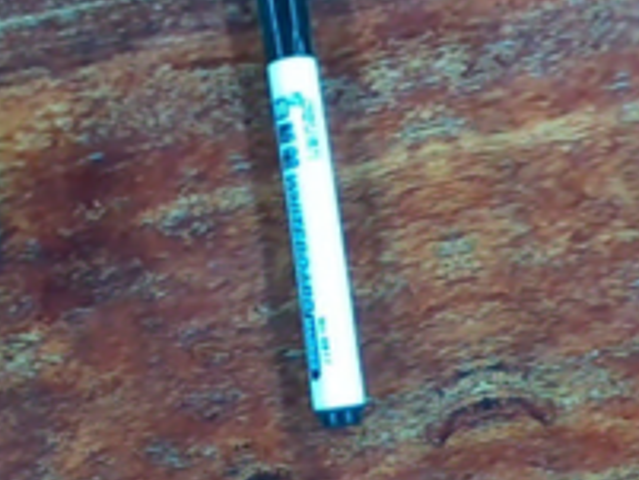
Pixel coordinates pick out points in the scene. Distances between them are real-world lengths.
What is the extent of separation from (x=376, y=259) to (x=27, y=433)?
124 mm

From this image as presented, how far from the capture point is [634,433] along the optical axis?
0.446 metres

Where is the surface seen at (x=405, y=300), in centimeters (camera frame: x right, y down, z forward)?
(2.7, 1.9, 45.3)

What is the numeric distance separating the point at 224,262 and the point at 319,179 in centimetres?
4.1

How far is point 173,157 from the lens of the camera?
1.507 feet

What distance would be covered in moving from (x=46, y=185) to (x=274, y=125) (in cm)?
7.5

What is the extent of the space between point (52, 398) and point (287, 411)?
0.075m

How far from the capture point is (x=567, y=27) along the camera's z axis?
46.1 cm

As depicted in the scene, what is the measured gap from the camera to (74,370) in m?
0.453

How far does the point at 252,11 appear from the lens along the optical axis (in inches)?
18.25

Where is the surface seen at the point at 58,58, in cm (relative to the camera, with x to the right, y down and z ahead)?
(-8.3, -5.7, 46.3)

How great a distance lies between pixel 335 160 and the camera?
1.504ft

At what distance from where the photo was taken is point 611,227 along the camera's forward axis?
0.454m

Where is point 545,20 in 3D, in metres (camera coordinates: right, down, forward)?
(0.071, -0.069, 0.461)

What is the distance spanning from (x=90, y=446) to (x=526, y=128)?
17.0cm

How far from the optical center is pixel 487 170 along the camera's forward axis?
0.457 metres

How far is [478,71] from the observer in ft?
1.509

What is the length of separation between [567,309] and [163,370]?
5.07 inches
